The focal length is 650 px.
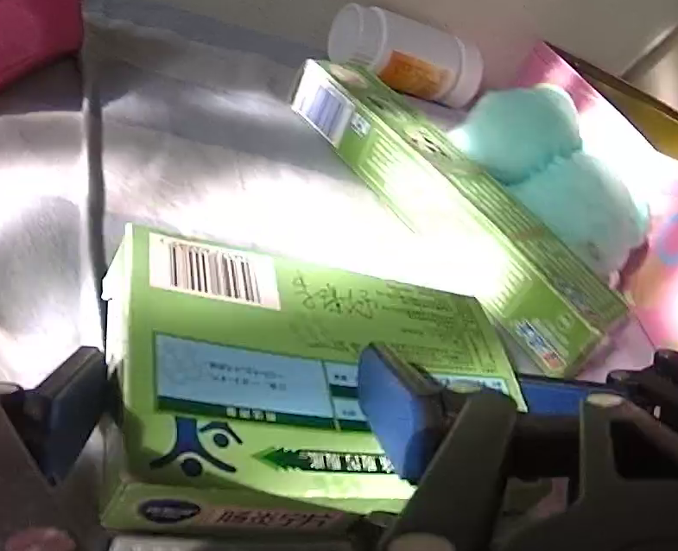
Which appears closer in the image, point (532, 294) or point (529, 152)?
point (532, 294)

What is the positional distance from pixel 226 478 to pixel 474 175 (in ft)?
0.687

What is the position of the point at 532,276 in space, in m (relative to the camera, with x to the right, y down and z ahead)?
(0.077, 0.002, 0.248)

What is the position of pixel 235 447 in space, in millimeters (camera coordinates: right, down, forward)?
(-19, 34, 122)

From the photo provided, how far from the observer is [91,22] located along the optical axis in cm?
31.6

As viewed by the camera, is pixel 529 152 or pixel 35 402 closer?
pixel 35 402

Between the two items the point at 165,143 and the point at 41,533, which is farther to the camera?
the point at 165,143

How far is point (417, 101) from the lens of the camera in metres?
0.429

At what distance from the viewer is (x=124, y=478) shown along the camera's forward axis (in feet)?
0.353

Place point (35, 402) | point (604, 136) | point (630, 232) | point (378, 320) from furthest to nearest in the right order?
point (604, 136), point (630, 232), point (378, 320), point (35, 402)

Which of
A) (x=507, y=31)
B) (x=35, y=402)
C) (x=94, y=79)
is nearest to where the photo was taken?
(x=35, y=402)

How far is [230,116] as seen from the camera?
0.300m

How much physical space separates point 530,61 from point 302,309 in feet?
1.324

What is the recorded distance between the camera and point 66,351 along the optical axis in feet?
0.538

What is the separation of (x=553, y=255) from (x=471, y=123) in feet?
0.274

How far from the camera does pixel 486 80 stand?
1.634ft

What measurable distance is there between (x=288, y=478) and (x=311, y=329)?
4.0 centimetres

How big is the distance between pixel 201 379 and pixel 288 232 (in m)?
0.125

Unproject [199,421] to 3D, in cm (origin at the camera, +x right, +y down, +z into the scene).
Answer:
(-2.7, 2.9, 12.3)

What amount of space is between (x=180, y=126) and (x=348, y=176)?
0.083 m

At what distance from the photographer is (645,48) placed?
0.512 meters

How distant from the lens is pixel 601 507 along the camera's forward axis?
7.1cm

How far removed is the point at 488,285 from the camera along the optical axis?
264 mm
